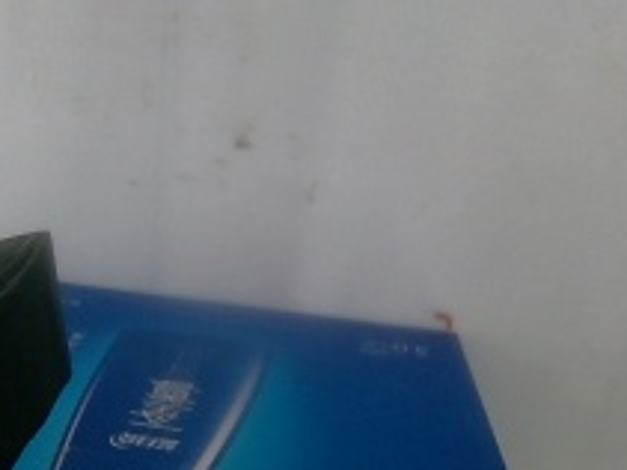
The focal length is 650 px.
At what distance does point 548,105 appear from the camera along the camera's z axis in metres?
0.302

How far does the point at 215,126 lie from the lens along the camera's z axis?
1.021 ft

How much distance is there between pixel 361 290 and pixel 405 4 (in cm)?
13.9

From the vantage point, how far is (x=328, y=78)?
30.3cm

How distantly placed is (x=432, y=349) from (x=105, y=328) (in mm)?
153

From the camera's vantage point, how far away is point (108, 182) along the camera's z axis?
0.321m

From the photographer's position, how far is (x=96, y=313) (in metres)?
0.305

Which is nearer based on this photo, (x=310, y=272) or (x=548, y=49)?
(x=548, y=49)

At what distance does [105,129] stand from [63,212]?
49 mm

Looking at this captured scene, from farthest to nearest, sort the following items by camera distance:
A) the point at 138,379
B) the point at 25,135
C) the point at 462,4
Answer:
the point at 25,135 → the point at 462,4 → the point at 138,379

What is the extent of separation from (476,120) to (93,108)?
0.184 metres

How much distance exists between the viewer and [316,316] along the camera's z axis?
0.332m

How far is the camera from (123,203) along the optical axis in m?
0.324

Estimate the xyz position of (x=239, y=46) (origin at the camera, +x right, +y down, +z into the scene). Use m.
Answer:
(-0.035, -0.088, 0.300)

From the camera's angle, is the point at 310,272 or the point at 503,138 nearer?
the point at 503,138

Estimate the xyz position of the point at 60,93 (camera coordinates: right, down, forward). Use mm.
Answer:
(-121, -68, 310)

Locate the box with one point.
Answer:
(280, 435)

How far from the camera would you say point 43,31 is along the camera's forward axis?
11.89 inches
